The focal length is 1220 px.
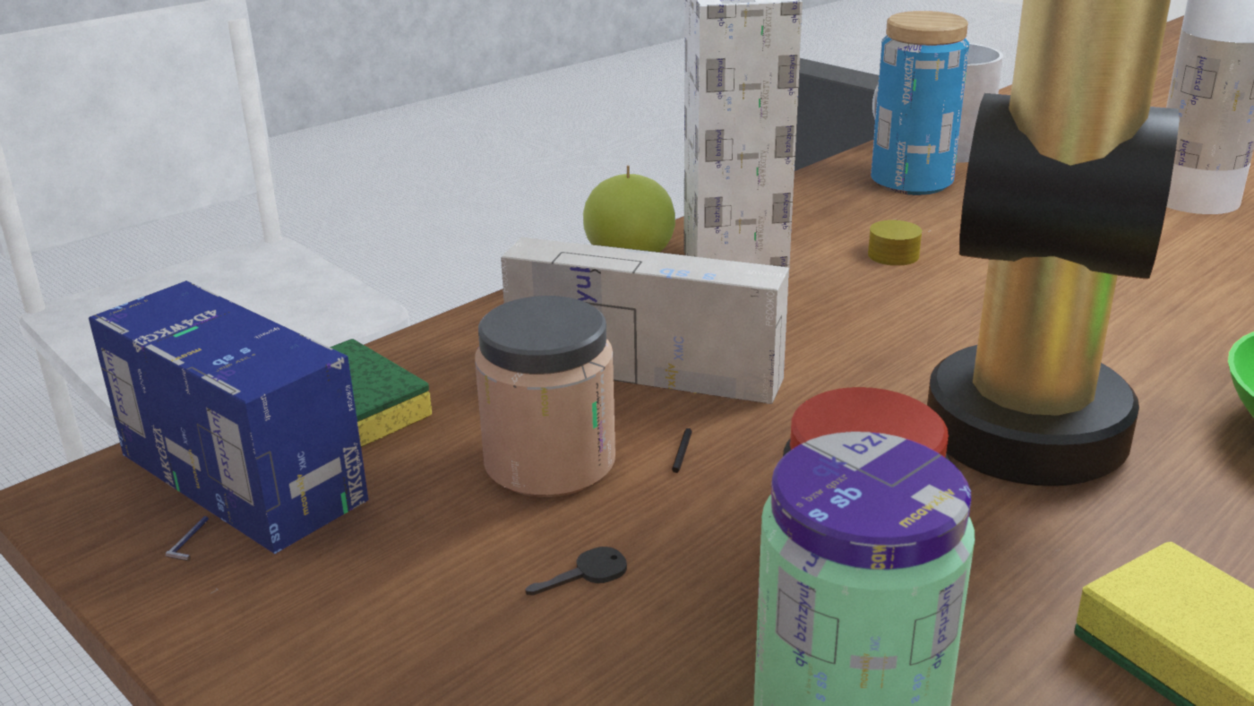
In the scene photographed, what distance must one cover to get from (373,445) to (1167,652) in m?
0.459

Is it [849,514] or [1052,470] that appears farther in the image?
[1052,470]

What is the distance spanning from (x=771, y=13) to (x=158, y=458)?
505mm

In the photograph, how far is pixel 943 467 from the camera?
48.3cm

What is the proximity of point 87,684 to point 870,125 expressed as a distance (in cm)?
182.3

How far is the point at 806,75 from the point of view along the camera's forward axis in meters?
2.677

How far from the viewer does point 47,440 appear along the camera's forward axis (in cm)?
234.1

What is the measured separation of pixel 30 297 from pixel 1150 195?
5.290 ft

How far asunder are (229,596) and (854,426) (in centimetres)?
33.2

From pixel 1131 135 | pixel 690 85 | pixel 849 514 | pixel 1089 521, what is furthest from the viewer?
pixel 690 85

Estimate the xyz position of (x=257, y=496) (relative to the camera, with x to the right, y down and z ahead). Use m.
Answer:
(-0.197, 0.077, 0.649)

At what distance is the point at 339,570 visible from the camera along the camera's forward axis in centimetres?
65.0

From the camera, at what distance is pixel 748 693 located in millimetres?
564

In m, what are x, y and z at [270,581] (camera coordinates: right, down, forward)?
(-0.188, 0.120, 0.643)

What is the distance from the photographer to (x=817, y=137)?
2.713m

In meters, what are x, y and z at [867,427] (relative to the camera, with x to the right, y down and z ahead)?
(0.111, 0.035, 0.563)

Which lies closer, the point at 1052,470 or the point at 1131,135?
the point at 1131,135

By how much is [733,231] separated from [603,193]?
0.109 metres

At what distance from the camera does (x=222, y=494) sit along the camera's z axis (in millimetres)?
677

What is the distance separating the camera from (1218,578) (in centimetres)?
58.5

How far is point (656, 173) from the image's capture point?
11.786 feet

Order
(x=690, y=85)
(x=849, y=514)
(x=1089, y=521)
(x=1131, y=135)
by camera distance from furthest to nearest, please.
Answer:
1. (x=690, y=85)
2. (x=1089, y=521)
3. (x=1131, y=135)
4. (x=849, y=514)

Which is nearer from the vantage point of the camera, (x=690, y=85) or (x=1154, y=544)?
(x=1154, y=544)
